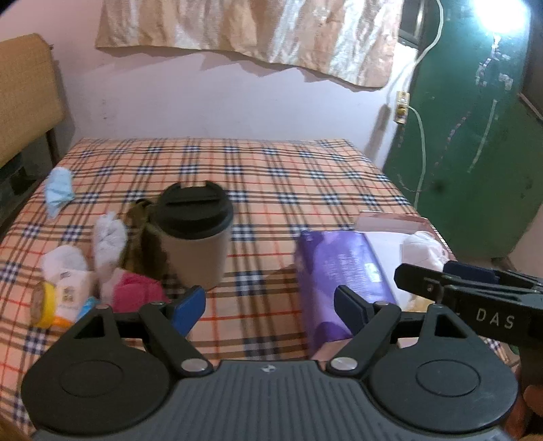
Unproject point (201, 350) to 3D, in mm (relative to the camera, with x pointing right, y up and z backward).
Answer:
(-77, -128, -248)

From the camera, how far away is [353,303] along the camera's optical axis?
11.5 cm

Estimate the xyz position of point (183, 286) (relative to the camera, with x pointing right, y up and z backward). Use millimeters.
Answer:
(-112, -68, -304)

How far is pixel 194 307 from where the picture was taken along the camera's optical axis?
0.394 feet

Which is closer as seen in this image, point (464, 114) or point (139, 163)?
point (139, 163)

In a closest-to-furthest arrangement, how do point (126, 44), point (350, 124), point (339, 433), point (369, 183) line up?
point (339, 433), point (369, 183), point (126, 44), point (350, 124)

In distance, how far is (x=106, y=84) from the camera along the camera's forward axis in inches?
30.67

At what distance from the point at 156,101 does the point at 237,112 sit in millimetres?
358

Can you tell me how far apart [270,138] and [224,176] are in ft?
2.259

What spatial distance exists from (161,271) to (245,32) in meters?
0.930

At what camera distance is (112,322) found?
0.074 metres

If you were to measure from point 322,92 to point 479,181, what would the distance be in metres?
0.750

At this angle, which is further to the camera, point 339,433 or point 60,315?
point 60,315

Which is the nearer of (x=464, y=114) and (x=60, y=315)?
(x=60, y=315)

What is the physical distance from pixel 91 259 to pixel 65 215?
13.8 cm

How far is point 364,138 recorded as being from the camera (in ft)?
3.841

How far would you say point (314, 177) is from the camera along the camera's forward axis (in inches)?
22.32

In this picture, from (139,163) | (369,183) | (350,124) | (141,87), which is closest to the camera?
(139,163)

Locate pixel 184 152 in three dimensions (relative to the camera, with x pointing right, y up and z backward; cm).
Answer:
(-20.9, 19.2, -56.1)

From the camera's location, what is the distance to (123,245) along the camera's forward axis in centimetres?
30.2

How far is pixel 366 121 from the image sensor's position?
1.107 metres

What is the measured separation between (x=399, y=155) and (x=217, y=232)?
1185 millimetres

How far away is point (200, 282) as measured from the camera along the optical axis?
0.956 ft
